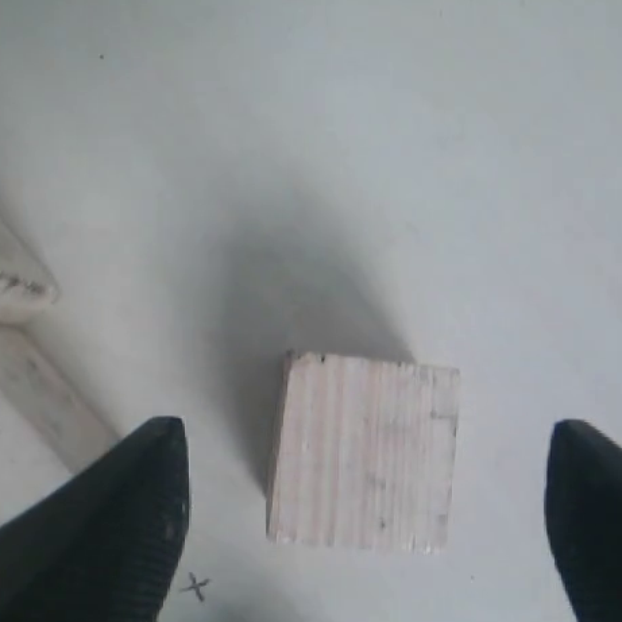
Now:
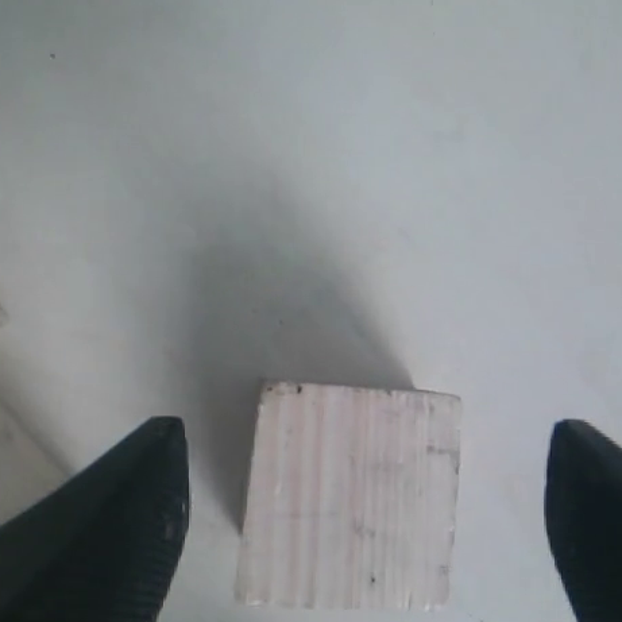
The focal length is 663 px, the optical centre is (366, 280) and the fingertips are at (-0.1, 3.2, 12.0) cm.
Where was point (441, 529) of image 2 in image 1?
[441, 484]
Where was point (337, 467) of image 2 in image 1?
[354, 427]
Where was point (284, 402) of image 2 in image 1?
[309, 369]
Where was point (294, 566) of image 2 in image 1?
[318, 509]
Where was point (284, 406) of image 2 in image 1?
[309, 373]
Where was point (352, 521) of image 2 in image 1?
[366, 474]
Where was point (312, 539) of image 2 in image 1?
[333, 487]
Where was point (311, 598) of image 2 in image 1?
[331, 538]
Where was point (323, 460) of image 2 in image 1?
[342, 420]
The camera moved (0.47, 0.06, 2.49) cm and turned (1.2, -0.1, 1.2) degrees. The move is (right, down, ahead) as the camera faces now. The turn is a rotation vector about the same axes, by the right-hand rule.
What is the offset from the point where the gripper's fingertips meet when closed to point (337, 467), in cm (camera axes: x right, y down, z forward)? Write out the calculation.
In image 1: (354, 427)
Lens distortion: small
Without the rotation = (354, 427) rotated by (-1.2, 0.1, -1.2) degrees = (358, 442)
Disparity in y = 442 − 467 = -25 px
Pixels from centre = 442 − 280 = 162 px
Depth = (focal length × move down − pixels from centre × move ahead) / disparity = (663 × 0.06 − 162 × 2.49) / (-25) = (39.78 − 403.38) / (-25) = -363.6 / (-25) = 14.5 cm
Right of the camera = (x − centre x) × depth / focal length = (337 − 366) × 14.5 / 663 = -0.6 cm
Down from the camera = (y − centre y) × depth / focal length = (467 − 280) × 14.5 / 663 = 4.1 cm
From the fingertips = (right, down, depth) − fingertips = (-0.6, 4.1, 14.5) − (-0.1, 3.2, 12.0) = (-0.5, 0.9, 2.5) cm
Between the fingers? no
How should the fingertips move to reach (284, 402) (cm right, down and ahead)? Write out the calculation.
In image 1: (309, 369)
Lens distortion: small
Without the rotation = (309, 369) rotated by (-1.2, 0.1, -1.2) degrees = (312, 384)
Disparity in x = 312 − 284 = 28 px
Pixels from centre = 312 − 366 = -54 px
Depth = (focal length × move right − pixels from centre × move ahead) / disparity = (663 × 0.47 − (-54) × 2.49) / 28 = (311.61 − (-134.46)) / 28 = 446.07 / 28 = 15.9 cm
Right of the camera = (x − centre x) × depth / focal length = (284 − 366) × 15.9 / 663 = -2.0 cm
Down from the camera = (y − centre y) × depth / focal length = (402 − 280) × 15.9 / 663 = 2.9 cm
From the fingertips = (right, down, depth) − fingertips = (-2.0, 2.9, 15.9) − (-0.1, 3.2, 12.0) = (-1.9, -0.3, 3.9) cm
Between the fingers? no
